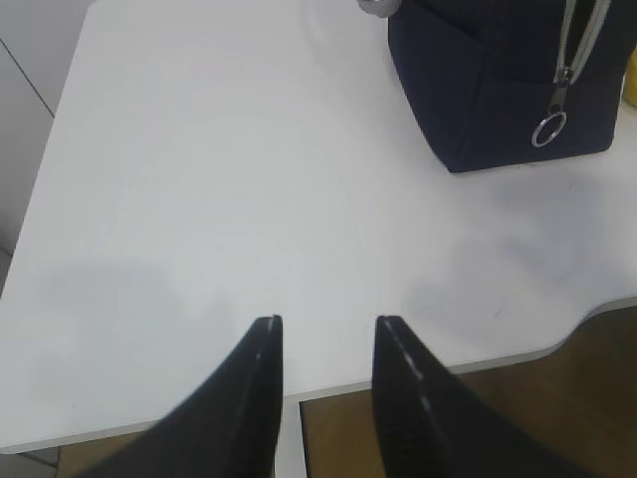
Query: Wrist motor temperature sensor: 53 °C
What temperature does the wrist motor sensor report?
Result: 53 °C
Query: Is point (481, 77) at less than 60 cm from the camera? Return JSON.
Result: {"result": true}
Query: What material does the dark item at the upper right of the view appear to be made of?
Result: Fabric
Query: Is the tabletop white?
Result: Yes, it is.
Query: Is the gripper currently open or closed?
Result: The gripper is open.
